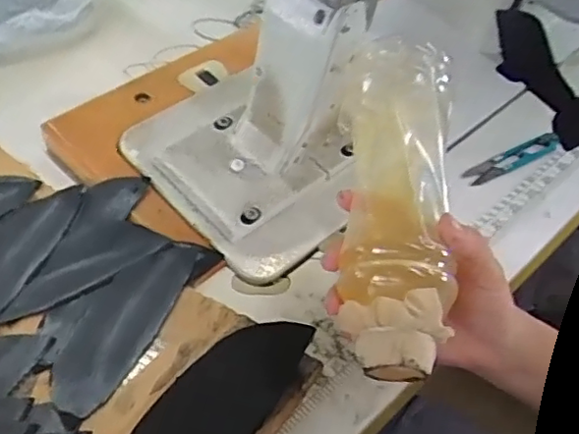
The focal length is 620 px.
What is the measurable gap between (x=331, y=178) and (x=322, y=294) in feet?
0.363

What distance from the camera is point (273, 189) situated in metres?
0.484

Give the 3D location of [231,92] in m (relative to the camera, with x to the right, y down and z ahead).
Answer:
(-0.052, -0.111, 0.556)

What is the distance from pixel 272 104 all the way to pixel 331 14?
0.280 ft

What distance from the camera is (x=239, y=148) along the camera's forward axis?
1.647 feet

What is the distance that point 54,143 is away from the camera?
1.672 ft

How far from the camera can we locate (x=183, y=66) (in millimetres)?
569

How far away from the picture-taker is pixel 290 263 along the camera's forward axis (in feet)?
1.520

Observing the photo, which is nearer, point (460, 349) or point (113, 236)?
point (460, 349)

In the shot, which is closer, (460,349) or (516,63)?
(460,349)

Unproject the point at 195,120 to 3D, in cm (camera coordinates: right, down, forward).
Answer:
(-7.9, -8.1, 52.1)

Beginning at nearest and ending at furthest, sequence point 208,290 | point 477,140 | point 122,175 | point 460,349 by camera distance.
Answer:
point 460,349 < point 208,290 < point 122,175 < point 477,140

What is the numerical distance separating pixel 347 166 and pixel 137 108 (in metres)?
0.185

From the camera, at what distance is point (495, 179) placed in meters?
0.536

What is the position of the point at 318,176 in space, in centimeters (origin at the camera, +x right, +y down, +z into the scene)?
(2.4, -3.3, 50.8)

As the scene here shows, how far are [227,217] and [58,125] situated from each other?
0.545 feet

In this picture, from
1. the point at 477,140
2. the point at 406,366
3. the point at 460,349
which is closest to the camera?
the point at 406,366

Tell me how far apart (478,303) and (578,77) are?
0.417 metres

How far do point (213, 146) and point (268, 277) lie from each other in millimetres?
123

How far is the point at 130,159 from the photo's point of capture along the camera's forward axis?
49.8 cm

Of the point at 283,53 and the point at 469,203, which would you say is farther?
the point at 469,203

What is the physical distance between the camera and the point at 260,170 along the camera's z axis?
0.492 m

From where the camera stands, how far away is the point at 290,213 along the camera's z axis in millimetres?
480
